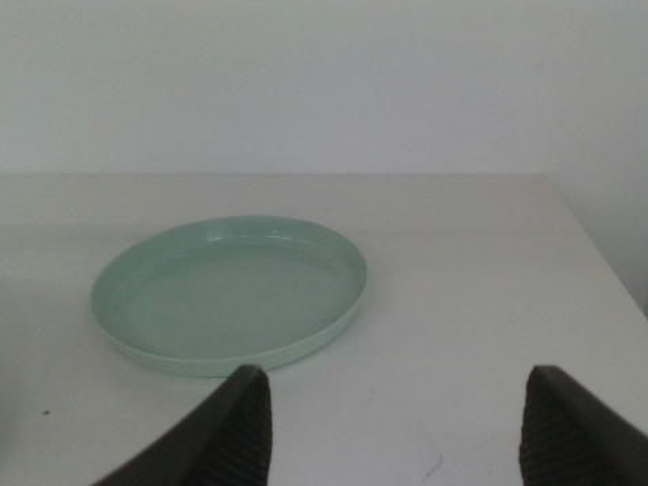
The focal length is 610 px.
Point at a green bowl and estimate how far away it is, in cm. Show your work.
Pixel: (231, 292)
Edges: (96, 319), (366, 271)
Size in pixels = √((366 - 96)² + (319 - 271)²) = 274 px
Physical size ≈ 18.5 cm
Distance from the camera = focal length · physical size / size in pixels = 610 · 18.5 / 274 = 41.2 cm
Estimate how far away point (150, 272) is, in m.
0.47
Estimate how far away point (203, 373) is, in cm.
36.0
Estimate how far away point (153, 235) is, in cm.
48.3
